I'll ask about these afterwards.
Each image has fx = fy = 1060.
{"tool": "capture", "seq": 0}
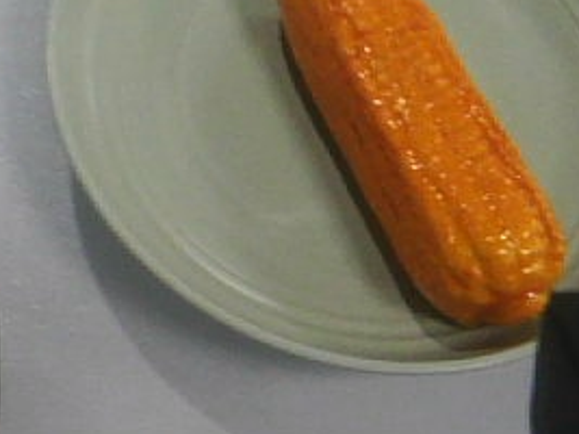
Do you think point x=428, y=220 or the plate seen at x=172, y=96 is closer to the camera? point x=428, y=220
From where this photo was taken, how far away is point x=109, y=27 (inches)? 12.4 inches
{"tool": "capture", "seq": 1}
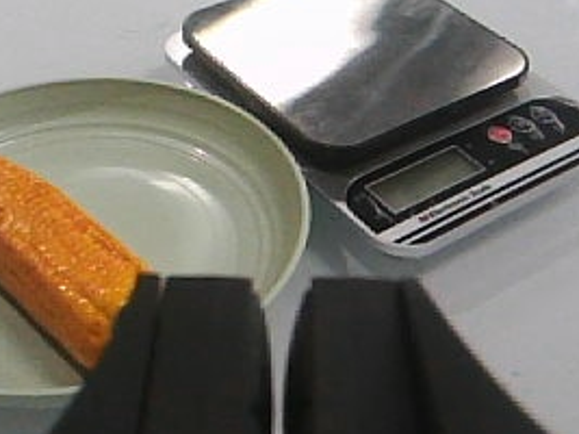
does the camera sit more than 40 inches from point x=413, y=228 no
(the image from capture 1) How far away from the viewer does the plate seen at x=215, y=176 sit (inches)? 19.4 inches
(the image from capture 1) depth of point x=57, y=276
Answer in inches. 15.6 inches
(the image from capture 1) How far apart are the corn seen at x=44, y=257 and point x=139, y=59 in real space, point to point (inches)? 8.3 inches
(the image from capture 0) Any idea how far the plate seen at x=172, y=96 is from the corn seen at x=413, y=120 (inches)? 3.0 inches
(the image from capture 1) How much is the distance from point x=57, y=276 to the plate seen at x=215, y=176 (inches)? 4.6 inches
